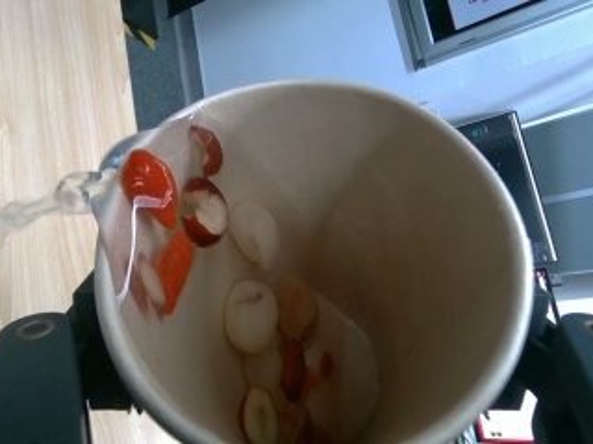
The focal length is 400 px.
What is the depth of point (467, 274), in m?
0.08
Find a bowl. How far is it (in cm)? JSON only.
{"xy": [356, 161], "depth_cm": 10.5}
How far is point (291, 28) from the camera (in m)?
1.53
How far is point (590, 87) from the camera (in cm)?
142.4
